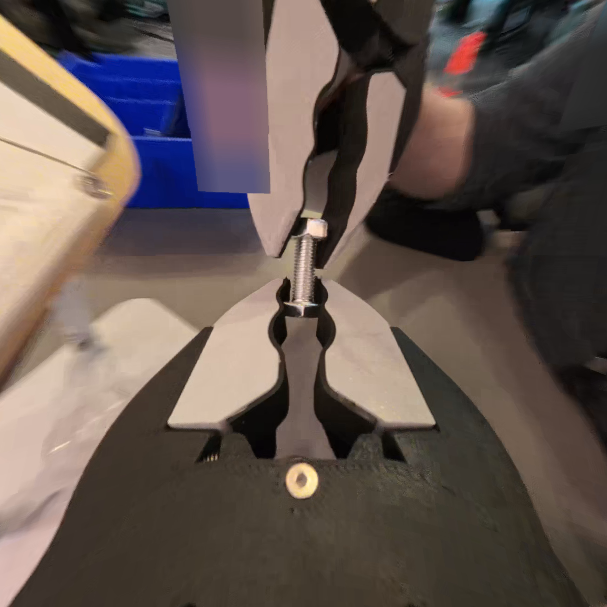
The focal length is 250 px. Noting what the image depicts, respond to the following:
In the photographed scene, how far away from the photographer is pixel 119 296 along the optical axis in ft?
0.946

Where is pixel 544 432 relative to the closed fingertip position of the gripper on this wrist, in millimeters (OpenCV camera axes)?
(244, 141, 115)

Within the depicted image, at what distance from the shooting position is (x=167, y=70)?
381 mm

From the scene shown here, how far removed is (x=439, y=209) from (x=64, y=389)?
0.473 meters

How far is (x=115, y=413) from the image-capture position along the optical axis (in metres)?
0.220

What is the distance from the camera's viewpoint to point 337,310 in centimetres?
10.1

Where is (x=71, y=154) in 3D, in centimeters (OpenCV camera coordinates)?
(-12.1, -7.8, 13.4)

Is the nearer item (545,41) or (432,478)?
(432,478)

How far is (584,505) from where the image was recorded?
0.752ft

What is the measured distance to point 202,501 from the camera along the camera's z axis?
4.6cm

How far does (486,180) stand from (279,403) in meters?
0.373

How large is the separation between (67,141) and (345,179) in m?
0.148

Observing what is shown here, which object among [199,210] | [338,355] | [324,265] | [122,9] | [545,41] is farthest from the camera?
[122,9]

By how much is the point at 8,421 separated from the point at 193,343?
264 millimetres

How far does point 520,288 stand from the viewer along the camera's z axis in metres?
0.319

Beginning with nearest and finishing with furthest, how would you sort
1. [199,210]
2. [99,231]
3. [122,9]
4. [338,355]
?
[338,355]
[99,231]
[199,210]
[122,9]

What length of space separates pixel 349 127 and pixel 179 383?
12.4 centimetres

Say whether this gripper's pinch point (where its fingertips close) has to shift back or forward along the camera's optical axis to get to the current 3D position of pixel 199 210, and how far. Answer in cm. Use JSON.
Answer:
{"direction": "forward", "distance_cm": 22.5}

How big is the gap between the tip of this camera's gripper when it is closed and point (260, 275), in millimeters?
188

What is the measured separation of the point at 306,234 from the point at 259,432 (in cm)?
7.4

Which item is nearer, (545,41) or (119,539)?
(119,539)

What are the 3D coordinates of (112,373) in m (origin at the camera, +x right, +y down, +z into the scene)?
(-0.181, 0.066, 0.240)

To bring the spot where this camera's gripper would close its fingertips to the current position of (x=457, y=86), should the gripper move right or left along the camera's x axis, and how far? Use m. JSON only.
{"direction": "right", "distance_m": 0.645}

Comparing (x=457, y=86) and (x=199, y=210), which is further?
(x=457, y=86)

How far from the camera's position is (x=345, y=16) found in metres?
0.103

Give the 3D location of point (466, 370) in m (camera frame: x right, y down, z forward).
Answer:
(0.180, 0.075, 0.283)

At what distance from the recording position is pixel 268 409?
0.068 m
